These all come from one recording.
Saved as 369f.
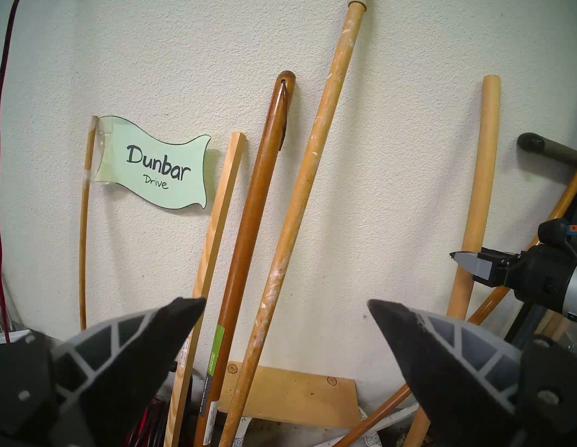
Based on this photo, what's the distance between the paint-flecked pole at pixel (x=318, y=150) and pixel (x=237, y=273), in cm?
22.3cm

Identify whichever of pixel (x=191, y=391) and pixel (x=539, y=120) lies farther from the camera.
pixel (x=191, y=391)

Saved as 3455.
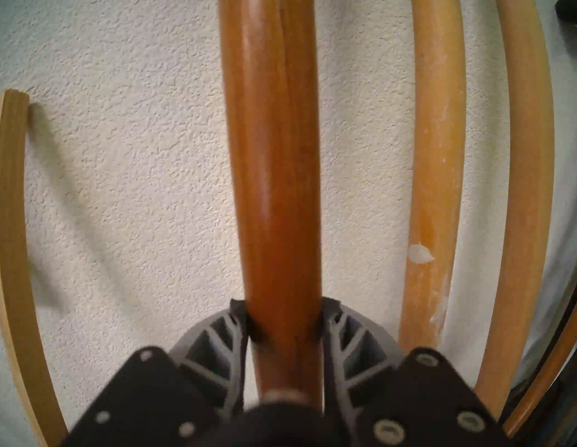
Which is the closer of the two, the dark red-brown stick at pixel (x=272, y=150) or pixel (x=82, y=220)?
the dark red-brown stick at pixel (x=272, y=150)

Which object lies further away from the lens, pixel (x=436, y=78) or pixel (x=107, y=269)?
pixel (x=107, y=269)

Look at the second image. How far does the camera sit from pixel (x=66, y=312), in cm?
20.5cm

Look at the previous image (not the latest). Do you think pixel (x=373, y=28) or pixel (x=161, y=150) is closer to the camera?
pixel (x=373, y=28)

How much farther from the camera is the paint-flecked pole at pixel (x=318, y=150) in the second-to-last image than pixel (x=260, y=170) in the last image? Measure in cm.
29.5cm

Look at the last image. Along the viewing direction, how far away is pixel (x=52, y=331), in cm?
20.8cm

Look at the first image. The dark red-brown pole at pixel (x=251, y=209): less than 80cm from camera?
yes

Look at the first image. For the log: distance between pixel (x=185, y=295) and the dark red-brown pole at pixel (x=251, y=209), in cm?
32.8cm

